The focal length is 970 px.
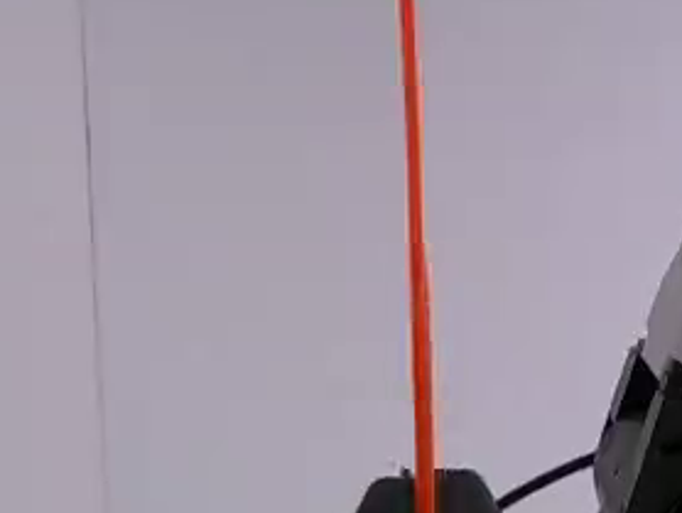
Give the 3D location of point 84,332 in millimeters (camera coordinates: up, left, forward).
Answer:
(-62, 214, 839)

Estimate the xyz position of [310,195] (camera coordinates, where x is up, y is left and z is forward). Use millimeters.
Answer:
(52, 24, 806)

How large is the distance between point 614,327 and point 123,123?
443mm

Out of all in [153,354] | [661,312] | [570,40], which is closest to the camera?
[661,312]

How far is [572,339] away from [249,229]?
287 mm

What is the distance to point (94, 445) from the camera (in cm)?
87.1

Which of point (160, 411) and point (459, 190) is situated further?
point (160, 411)

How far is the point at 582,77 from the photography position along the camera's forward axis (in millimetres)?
754

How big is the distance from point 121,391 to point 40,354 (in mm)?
126

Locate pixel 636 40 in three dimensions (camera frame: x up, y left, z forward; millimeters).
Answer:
(172, -236, 742)

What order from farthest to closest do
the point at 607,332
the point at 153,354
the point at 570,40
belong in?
1. the point at 153,354
2. the point at 607,332
3. the point at 570,40

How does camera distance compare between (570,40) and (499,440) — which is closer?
(570,40)

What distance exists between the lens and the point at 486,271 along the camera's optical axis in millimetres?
802

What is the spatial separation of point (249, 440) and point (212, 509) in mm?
75

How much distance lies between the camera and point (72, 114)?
787 millimetres

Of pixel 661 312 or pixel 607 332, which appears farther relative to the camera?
pixel 607 332

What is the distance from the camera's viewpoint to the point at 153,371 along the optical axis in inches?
33.96

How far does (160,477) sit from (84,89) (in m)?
0.346

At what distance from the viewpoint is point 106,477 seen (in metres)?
0.892

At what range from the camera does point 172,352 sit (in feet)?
2.807

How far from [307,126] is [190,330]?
0.672 feet

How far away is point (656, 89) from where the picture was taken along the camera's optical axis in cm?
74.8

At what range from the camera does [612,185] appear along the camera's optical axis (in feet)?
2.529
